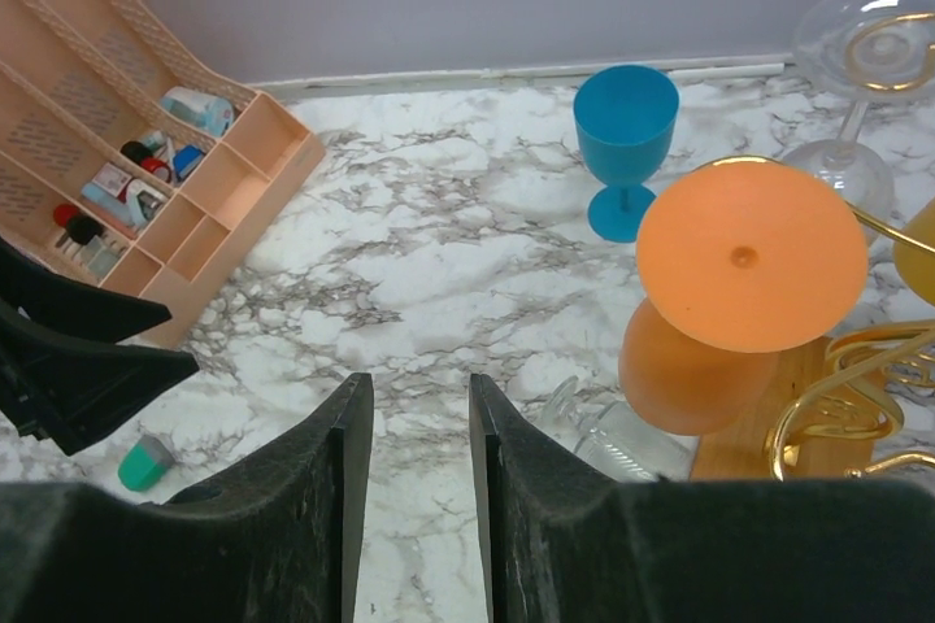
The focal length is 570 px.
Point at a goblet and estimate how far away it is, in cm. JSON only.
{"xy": [625, 100], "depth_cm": 48.1}
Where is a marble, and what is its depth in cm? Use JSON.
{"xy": [430, 273], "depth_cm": 63.6}
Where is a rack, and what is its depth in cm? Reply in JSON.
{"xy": [33, 81], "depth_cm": 70.6}
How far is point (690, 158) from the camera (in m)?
0.608
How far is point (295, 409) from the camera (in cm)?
61.4
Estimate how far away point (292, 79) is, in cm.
83.4
